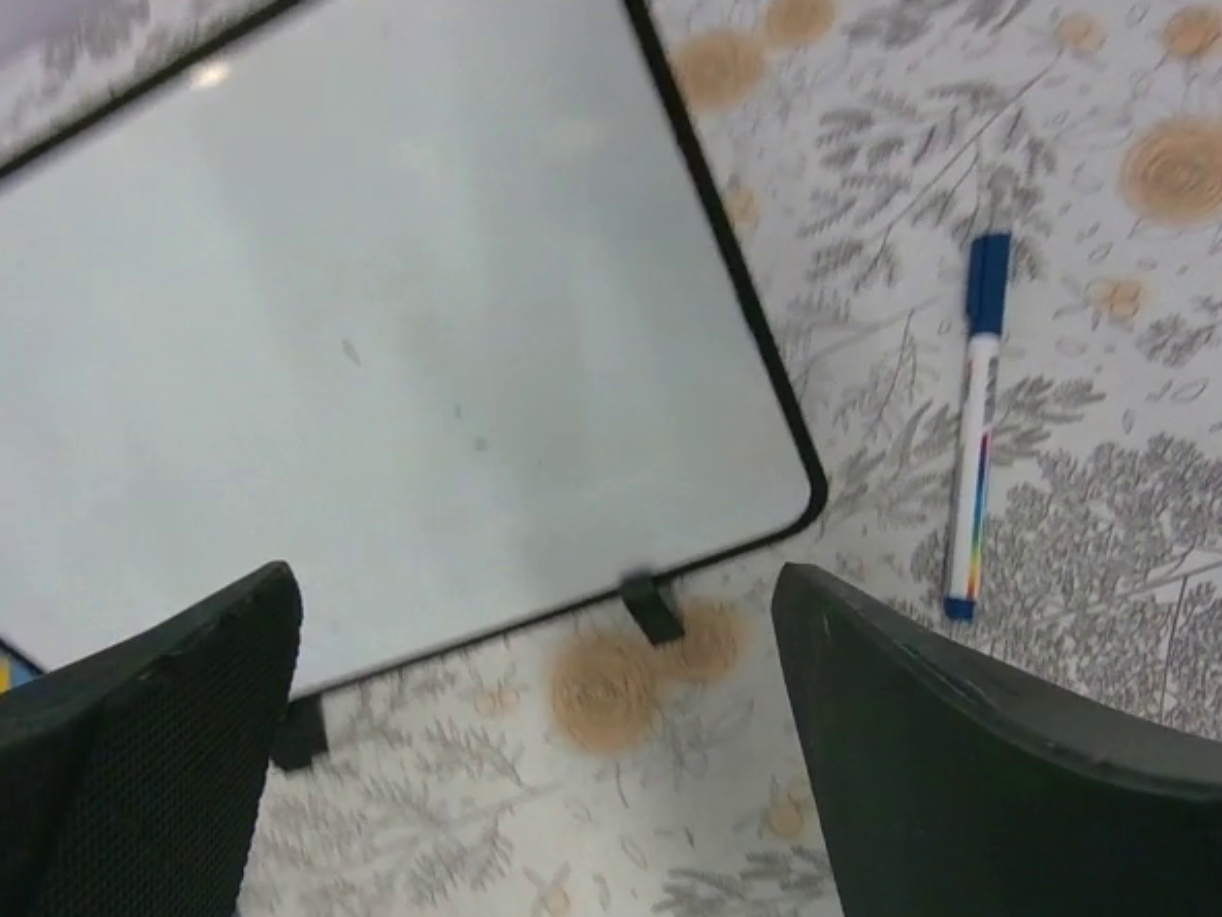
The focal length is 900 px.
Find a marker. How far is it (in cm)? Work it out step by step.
Location: (989, 255)
Endpoints: (958, 618), (991, 233)
Span in pixels = sqrt((991 - 958)**2 + (618 - 233)**2) = 386 px
Physical span ~ 13.8 cm
Distance = focal length * physical span / span in pixels = 900 * 13.8 / 386 = 32.2 cm
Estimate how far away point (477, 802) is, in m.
0.345
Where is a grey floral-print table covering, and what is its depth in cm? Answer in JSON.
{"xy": [552, 812], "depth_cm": 33.4}
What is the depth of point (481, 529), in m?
0.295
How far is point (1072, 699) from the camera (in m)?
0.092
